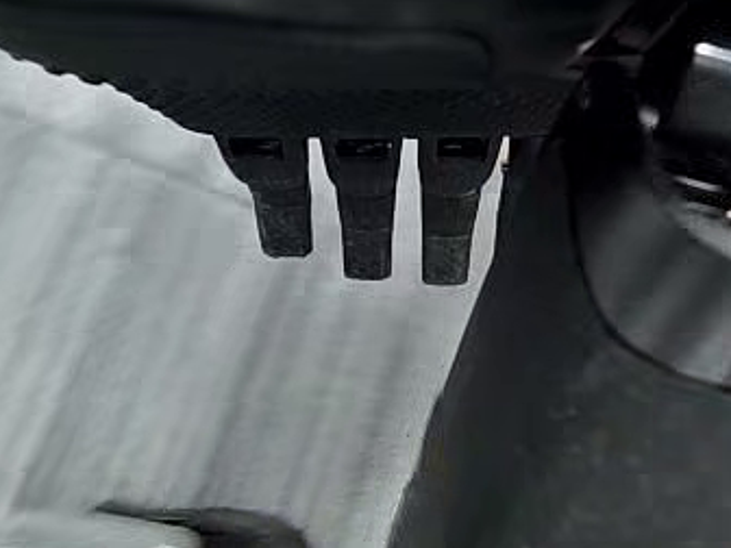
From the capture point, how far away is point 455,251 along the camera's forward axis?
0.559 feet

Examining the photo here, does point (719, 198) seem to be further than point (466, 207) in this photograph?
No

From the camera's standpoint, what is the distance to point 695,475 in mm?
61

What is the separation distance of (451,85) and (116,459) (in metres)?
0.564

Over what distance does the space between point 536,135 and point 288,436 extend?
54.6cm

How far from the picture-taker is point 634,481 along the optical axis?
0.204 feet

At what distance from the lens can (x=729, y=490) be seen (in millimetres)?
61

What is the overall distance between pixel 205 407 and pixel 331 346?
121 millimetres

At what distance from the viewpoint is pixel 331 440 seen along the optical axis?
603 mm

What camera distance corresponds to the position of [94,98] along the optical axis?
0.588m

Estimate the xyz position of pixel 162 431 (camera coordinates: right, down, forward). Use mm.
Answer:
(-170, 132, 570)

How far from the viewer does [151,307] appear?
22.82 inches

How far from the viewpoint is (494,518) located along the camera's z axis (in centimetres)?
7.0

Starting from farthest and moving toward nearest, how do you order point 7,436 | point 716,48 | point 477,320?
point 7,436 > point 477,320 > point 716,48

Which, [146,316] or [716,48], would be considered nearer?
[716,48]

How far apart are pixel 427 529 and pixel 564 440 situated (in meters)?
0.027

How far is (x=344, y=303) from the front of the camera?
62.0 centimetres

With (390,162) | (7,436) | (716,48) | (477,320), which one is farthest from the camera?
(7,436)

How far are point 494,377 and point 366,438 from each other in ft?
1.842

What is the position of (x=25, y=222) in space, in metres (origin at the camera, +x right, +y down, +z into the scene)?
(-0.281, -0.043, 0.564)

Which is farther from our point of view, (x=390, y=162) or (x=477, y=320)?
(x=390, y=162)

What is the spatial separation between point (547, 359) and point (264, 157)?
8.0 cm

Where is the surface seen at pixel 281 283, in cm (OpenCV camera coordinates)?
(-7.6, 0.9, 60.8)
